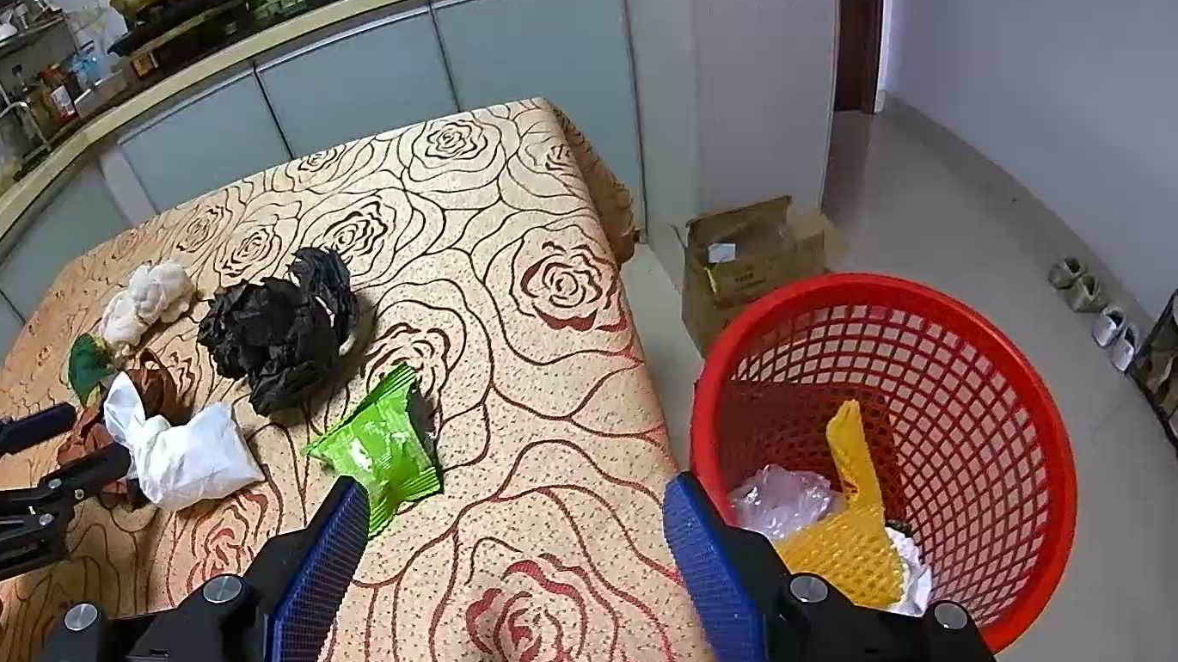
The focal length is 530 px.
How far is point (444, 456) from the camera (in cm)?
21.9
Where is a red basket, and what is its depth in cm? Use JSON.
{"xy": [962, 423], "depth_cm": 22.9}
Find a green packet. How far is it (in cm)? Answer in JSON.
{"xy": [375, 446], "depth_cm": 20.0}
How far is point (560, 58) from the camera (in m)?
0.95
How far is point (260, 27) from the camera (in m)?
0.85
